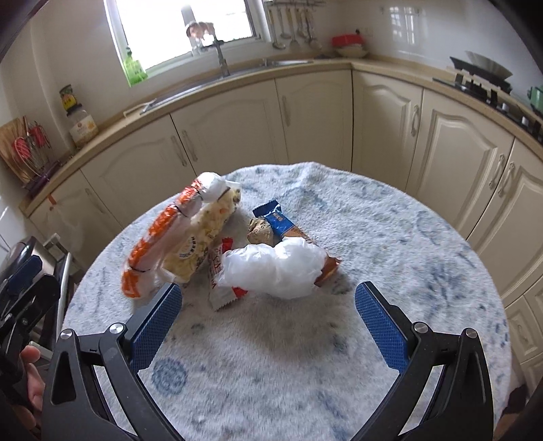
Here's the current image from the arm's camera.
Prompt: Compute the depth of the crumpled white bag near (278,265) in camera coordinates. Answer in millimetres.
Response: approximately 148 mm

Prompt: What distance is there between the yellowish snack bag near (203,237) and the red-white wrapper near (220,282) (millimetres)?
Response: approximately 56 mm

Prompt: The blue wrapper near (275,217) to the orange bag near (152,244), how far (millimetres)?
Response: approximately 126 mm

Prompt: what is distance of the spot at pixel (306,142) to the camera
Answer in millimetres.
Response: approximately 946 mm

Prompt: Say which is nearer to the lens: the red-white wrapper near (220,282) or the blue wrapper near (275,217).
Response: the red-white wrapper

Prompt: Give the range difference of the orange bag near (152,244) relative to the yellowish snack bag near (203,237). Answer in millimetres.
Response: approximately -26 mm

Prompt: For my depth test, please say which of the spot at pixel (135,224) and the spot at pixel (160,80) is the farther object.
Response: the spot at pixel (160,80)

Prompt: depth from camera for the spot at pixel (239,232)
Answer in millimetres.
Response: approximately 234 mm

